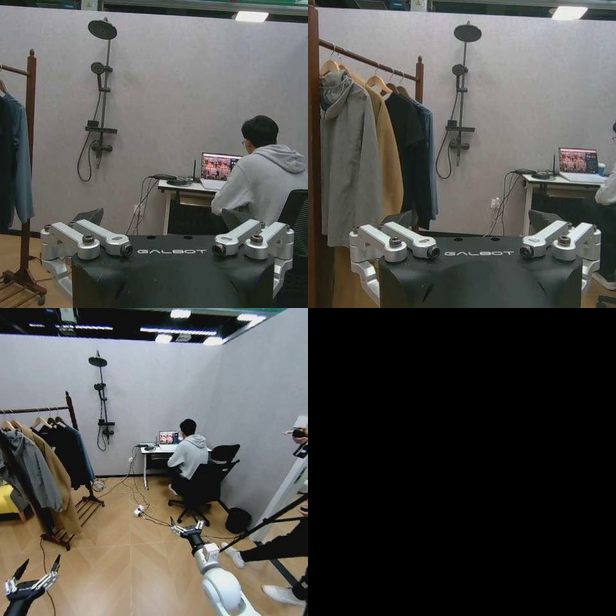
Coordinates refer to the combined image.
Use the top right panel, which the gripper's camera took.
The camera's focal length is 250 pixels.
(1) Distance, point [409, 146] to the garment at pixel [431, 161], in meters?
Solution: 0.16 m
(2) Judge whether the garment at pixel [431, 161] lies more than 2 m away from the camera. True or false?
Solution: False
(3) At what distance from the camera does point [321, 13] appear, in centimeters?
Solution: 232 cm
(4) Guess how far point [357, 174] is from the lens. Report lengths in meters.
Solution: 0.96 m
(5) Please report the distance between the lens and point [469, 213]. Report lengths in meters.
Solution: 2.53 m
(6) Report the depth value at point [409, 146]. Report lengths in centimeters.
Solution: 125 cm
